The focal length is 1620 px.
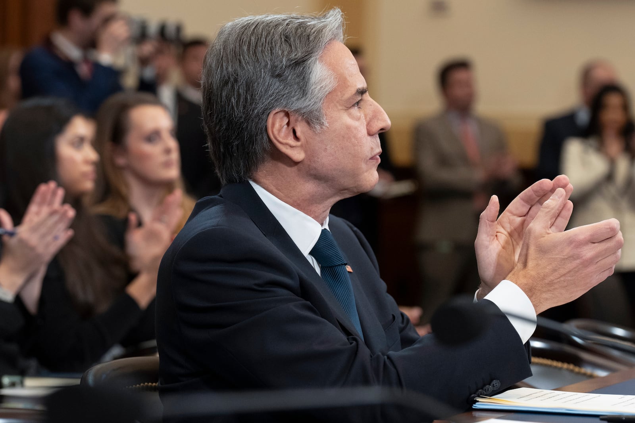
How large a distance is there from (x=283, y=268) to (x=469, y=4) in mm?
9528

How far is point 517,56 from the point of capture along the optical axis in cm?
1180

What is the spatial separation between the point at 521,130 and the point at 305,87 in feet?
29.3

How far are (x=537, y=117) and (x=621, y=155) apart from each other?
10.9 ft

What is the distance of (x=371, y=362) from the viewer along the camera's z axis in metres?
2.43

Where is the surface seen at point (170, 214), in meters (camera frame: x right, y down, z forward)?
(-0.49, 0.01, 5.42)

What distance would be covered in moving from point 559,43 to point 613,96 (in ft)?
10.6

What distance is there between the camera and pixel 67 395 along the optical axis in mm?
1499

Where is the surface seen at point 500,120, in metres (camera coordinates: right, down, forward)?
(1.33, -0.66, 11.74)

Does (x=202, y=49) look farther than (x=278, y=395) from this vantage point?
Yes

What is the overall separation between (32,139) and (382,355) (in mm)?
3158

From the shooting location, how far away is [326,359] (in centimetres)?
236

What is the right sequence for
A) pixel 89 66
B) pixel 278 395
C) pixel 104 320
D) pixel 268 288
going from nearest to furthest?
pixel 278 395
pixel 268 288
pixel 104 320
pixel 89 66

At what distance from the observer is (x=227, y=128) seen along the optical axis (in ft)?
9.50

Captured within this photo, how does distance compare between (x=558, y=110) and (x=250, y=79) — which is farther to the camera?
(x=558, y=110)

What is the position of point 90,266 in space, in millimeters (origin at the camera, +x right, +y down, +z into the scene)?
(-721, 174, 5145)

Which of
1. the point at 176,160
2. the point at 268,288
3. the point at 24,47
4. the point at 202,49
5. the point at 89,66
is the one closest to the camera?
the point at 268,288

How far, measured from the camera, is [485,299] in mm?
2518

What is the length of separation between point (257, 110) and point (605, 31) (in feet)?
29.6

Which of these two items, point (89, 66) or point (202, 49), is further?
point (202, 49)

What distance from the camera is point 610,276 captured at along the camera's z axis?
7430 mm

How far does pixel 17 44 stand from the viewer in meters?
11.5

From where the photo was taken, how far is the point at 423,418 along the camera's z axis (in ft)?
6.54
